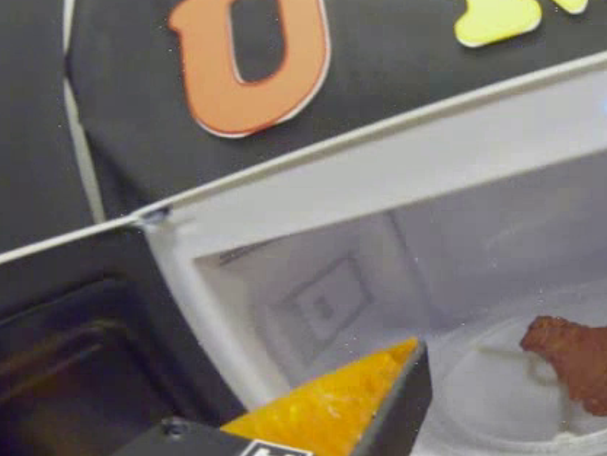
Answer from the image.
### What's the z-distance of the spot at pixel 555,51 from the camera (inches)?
18.7 inches.

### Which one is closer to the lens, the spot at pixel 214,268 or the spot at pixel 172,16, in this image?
The spot at pixel 214,268.

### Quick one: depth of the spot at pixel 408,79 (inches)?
22.4 inches.

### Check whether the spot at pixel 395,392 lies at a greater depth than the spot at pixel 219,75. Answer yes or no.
No.

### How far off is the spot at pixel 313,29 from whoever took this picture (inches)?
23.8 inches.

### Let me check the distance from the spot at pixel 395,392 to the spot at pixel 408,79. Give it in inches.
21.0 inches.

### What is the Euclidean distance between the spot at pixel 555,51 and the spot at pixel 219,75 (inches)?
18.7 inches.

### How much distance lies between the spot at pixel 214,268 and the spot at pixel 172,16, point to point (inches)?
23.0 inches.

